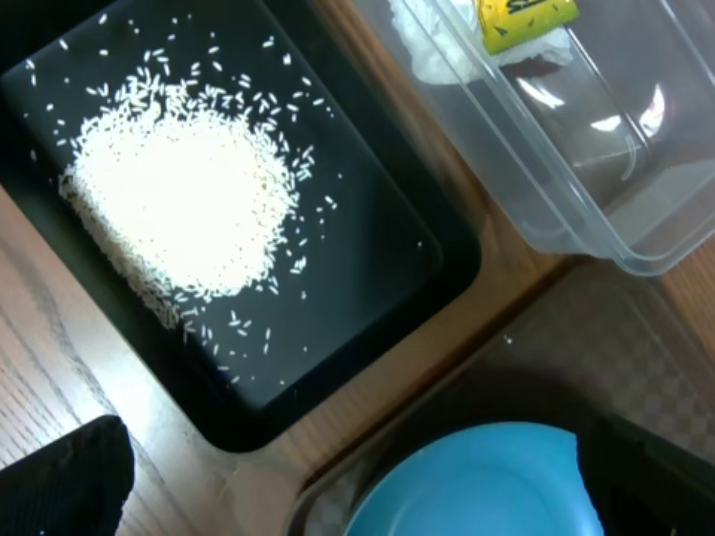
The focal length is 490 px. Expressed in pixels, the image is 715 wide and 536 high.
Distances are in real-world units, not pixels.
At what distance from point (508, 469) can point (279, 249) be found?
205 millimetres

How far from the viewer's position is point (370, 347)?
29.8cm

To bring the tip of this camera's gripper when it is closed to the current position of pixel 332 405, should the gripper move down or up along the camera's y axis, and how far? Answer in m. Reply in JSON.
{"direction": "down", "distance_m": 0.052}

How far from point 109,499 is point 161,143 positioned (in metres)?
0.243

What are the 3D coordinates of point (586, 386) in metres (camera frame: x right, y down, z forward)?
(0.155, 0.080, 0.328)

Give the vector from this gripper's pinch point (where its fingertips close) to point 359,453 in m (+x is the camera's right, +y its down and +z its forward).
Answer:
(0.003, 0.083, 0.209)

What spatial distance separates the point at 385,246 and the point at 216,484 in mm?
179

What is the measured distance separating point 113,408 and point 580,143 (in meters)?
0.342

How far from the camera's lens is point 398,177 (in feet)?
1.016

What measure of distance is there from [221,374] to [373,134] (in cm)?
17.5

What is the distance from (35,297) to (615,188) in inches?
14.70

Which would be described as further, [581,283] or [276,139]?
[581,283]

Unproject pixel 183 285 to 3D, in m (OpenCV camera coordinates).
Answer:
(-0.104, 0.010, 0.288)

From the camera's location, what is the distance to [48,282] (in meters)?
0.277

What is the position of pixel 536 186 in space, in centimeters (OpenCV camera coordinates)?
(9.3, -4.2, 25.2)

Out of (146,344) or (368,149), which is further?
(368,149)

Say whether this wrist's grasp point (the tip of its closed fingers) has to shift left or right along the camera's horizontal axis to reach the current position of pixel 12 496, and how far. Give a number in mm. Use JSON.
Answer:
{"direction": "left", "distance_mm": 44}

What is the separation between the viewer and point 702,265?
0.343 metres

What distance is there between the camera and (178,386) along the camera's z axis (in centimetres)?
27.8

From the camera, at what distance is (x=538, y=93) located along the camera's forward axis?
12.71 inches

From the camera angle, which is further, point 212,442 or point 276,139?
point 276,139

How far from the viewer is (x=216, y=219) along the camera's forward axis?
0.954 feet

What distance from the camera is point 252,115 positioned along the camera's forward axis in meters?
0.295

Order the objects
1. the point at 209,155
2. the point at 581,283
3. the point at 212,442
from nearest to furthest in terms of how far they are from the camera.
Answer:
1. the point at 212,442
2. the point at 209,155
3. the point at 581,283

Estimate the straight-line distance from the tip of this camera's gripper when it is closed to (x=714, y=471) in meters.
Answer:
0.059

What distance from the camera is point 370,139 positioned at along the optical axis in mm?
306

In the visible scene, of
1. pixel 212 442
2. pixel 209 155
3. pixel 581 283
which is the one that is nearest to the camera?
pixel 212 442
